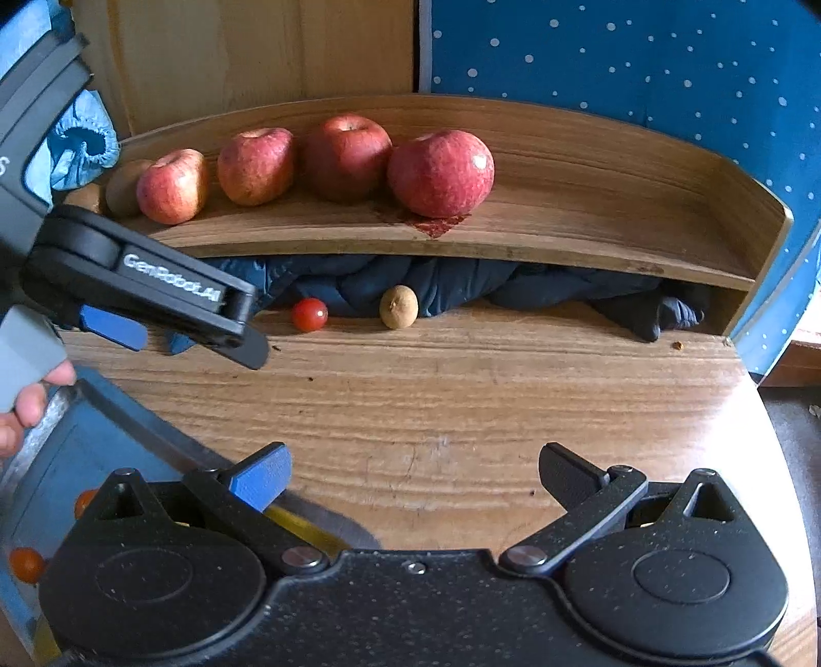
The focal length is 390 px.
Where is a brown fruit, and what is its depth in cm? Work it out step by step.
Position in the image: (398, 307)
Edge pixels: (395, 286), (401, 329)
Apparent span = sqrt((401 - 395)**2 + (329 - 286)**2) = 43 px
Physical span ~ 2.9 cm
Depth = focal length * physical span / apparent span = 390 * 2.9 / 43 = 26.3 cm
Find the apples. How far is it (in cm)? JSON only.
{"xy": [442, 172], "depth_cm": 20.8}
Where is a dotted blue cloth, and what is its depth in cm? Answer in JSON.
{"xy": [642, 67], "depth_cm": 20.5}
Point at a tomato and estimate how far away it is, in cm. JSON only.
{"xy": [309, 314], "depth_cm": 25.7}
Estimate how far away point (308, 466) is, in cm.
20.2
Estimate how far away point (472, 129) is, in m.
0.262
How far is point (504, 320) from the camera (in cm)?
27.7
